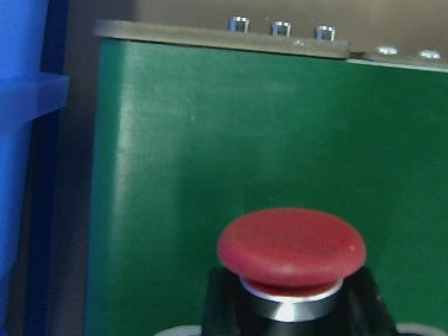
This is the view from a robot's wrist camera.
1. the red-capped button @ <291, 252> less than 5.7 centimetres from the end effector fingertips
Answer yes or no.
Yes.
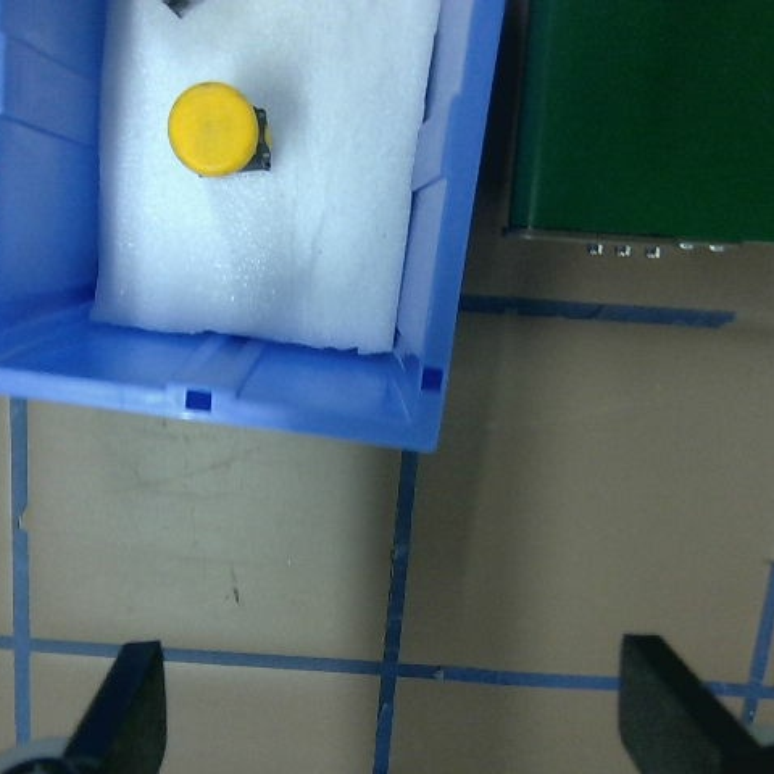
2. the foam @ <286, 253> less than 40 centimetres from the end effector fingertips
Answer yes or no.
Yes.
